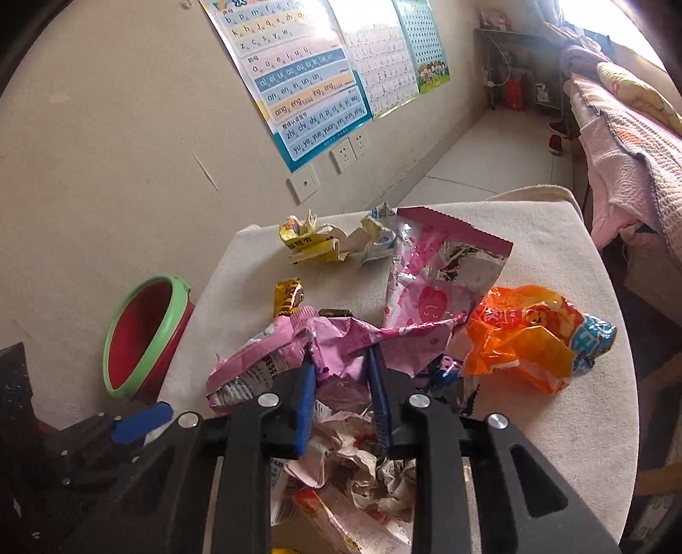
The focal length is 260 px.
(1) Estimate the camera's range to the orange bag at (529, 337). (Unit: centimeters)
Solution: Approximately 13.4cm.
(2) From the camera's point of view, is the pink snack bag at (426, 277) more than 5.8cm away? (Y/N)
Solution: Y.
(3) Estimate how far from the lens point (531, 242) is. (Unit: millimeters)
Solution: Approximately 234mm.
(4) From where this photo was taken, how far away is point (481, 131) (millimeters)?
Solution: Approximately 1305mm.
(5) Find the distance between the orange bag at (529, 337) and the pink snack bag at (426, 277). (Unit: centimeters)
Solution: Approximately 8.1cm.
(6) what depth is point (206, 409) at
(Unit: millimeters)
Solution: Approximately 242mm.
